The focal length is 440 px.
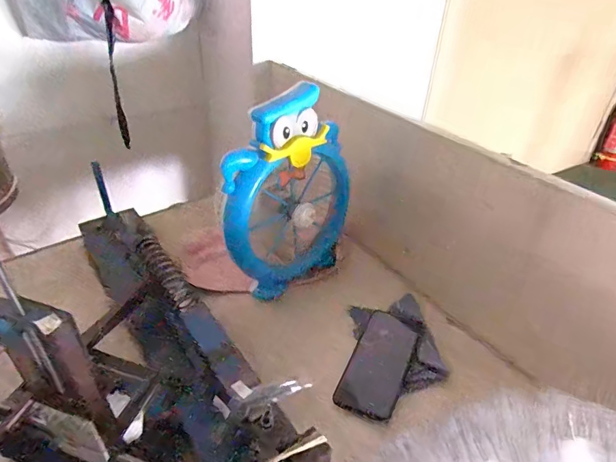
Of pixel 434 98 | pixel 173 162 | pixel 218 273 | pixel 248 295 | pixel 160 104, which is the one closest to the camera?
pixel 248 295

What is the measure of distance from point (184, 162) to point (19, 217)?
0.44m

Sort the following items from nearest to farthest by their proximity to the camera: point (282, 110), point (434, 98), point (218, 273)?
point (282, 110)
point (218, 273)
point (434, 98)

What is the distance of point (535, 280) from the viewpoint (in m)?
0.58

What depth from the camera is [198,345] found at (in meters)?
0.51

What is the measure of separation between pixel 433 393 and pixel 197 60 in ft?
3.20

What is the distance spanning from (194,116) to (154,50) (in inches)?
10.10

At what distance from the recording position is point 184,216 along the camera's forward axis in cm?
92.7

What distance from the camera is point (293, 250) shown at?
0.72 meters

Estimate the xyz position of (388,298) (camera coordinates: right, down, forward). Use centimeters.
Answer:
(13.0, 10.8, 70.6)

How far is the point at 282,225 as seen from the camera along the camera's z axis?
0.69 meters

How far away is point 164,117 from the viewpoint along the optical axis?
115.7 cm

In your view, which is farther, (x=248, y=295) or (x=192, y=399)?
(x=248, y=295)

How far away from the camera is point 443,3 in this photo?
145.3cm

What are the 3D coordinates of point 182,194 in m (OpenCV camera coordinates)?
(-0.384, -0.112, 1.345)

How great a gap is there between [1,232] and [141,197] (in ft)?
1.11

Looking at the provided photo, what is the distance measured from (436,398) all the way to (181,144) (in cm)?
99.4

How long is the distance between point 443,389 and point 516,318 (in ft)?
0.49

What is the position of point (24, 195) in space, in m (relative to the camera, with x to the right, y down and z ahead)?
(-0.666, -0.084, 1.029)

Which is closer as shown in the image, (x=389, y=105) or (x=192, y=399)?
(x=192, y=399)

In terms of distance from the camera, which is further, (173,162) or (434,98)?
(434,98)

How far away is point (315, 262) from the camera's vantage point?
0.74 m

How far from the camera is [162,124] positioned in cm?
116.7
